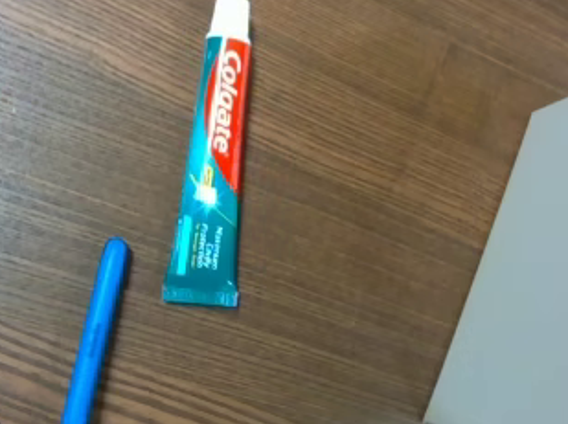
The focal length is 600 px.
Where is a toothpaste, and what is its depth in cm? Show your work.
Location: (199, 276)
Opposite edges: (200, 303), (214, 11)
Size in pixels = sqrt((214 - 200)^2 + (303 - 11)^2) = 292 px
Real size ≈ 13.5 cm
Depth = focal length * real size / size in pixels = 600 * 13.5 / 292 = 27.7 cm
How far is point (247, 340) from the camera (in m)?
0.284
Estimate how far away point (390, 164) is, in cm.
31.2
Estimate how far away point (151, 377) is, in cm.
27.0
